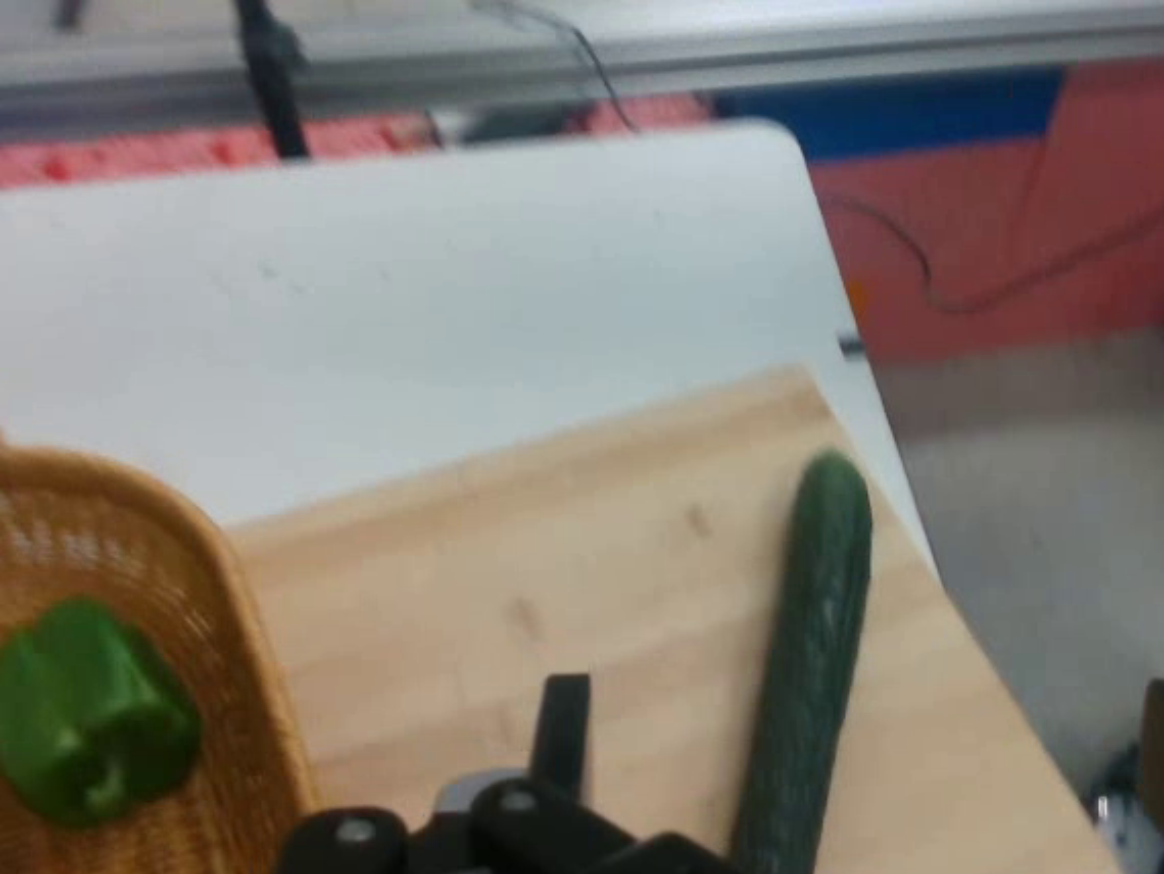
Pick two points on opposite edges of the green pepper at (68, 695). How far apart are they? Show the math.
Physical size ≈ 8.5 cm
Edge pixels: (22, 630), (144, 804)
Apparent size = √((144 - 22)² + (804 - 630)²) = 213 px
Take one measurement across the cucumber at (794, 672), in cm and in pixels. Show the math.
Physical size ≈ 3.8 cm
Edge pixels: (763, 667), (852, 683)
Apparent size = √((852 - 763)² + (683 - 667)²) = 90 px
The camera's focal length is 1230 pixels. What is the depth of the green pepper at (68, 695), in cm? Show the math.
Distance from the camera = focal length · physical size / apparent size = 1230 · 8.5 / 213 = 49.1 cm
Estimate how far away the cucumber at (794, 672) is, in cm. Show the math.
Distance from the camera = focal length · physical size / apparent size = 1230 · 3.8 / 90 = 51.9 cm
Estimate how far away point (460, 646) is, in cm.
56.2
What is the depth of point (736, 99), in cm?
97.5
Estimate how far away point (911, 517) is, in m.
0.602
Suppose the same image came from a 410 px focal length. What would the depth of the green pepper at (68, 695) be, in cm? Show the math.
Distance from the camera = focal length · physical size / apparent size = 410 · 8.5 / 213 = 16.4 cm
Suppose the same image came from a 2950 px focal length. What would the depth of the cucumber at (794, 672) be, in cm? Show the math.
Distance from the camera = focal length · physical size / apparent size = 2950 · 3.8 / 90 = 124.6 cm
